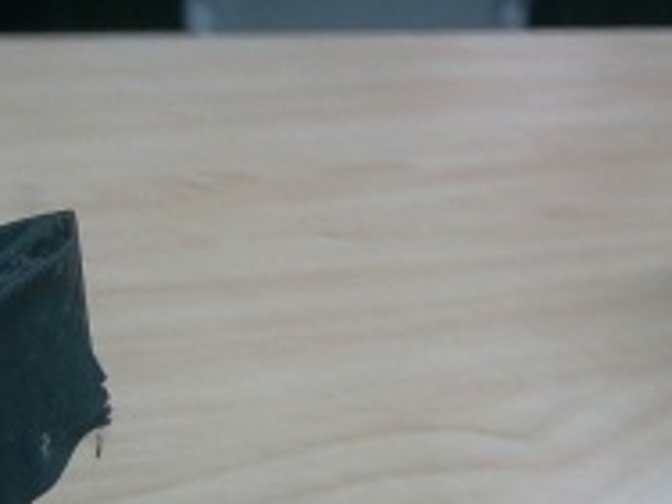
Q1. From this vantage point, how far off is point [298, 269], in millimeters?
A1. 260 mm

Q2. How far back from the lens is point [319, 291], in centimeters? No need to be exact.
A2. 25 cm

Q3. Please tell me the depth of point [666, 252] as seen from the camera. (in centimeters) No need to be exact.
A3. 29 cm

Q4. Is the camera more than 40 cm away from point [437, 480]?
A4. No

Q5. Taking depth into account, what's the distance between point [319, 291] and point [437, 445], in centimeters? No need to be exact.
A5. 7 cm

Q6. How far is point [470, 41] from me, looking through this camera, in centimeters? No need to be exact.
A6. 51 cm

